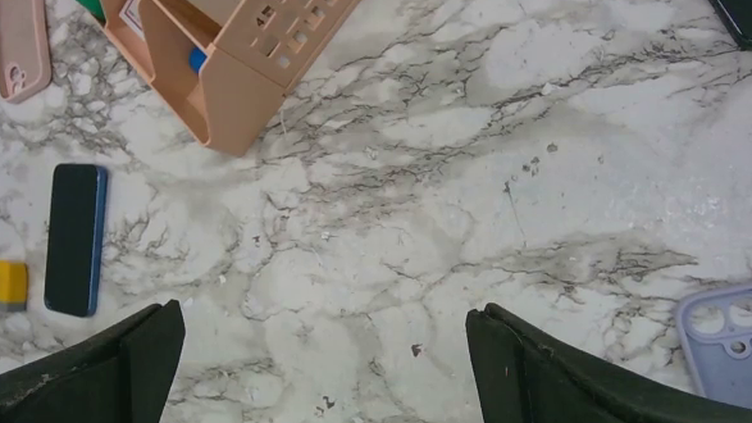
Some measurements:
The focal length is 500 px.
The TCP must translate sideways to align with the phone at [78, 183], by 250 millimeters to the left.
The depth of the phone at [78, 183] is 480 millimeters.
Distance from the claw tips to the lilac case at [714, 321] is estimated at 238 millimeters.
